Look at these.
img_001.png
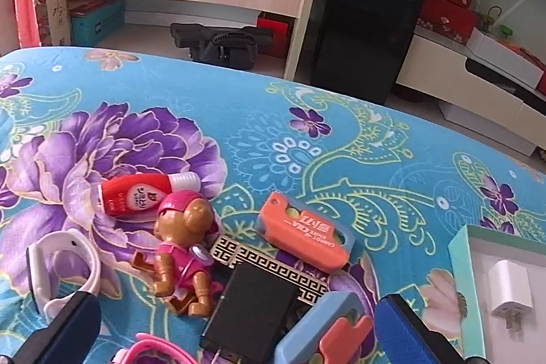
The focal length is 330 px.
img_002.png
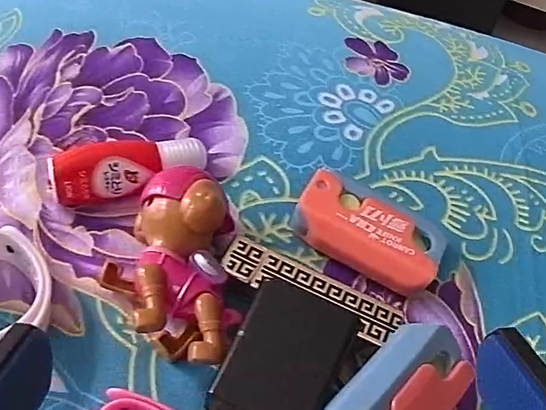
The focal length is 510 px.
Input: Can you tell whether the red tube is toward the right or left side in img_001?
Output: Left
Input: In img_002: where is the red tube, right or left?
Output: Left
